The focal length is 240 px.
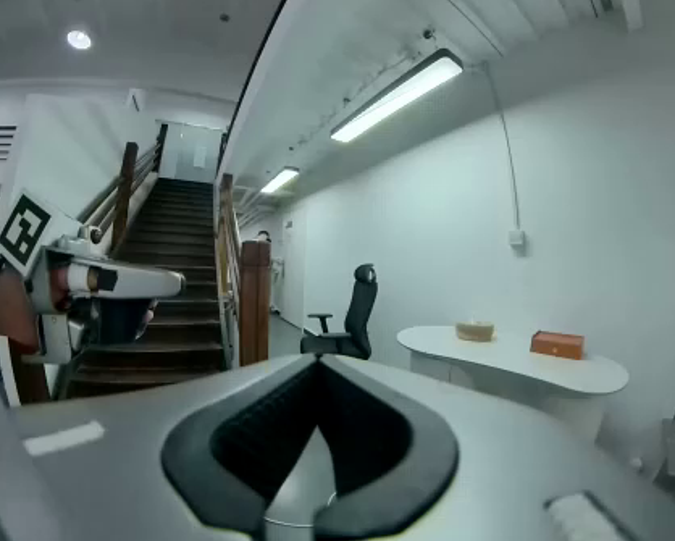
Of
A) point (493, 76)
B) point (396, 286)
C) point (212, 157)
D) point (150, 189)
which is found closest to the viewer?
point (493, 76)

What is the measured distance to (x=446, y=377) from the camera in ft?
3.985

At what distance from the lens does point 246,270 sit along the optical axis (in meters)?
1.384

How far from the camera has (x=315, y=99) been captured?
5.990ft

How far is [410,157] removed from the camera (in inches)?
78.93

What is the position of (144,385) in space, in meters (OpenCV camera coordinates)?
(-1.355, 0.871, 1.396)

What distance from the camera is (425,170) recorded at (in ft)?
6.159

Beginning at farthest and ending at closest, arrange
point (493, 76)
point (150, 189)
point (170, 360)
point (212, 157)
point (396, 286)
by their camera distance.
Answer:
point (212, 157), point (150, 189), point (396, 286), point (170, 360), point (493, 76)

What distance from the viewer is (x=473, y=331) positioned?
4.281 feet

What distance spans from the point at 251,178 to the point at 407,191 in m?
3.129

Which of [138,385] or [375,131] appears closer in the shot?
[138,385]

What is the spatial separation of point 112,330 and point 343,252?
9.258ft

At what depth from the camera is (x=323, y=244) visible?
134.33 inches

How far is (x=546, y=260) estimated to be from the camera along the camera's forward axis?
116.4 centimetres

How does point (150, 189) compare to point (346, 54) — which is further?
point (150, 189)

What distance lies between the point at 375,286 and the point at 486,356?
106.1cm

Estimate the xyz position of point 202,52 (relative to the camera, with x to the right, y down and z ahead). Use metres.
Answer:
(-2.832, -4.554, 3.463)

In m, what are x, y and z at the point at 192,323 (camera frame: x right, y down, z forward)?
(-1.297, 0.514, 1.997)

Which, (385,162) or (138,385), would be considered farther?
(385,162)

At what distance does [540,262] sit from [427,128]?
1.385m

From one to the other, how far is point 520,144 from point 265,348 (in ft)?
6.695

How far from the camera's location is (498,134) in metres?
1.317

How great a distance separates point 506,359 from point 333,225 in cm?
255.2
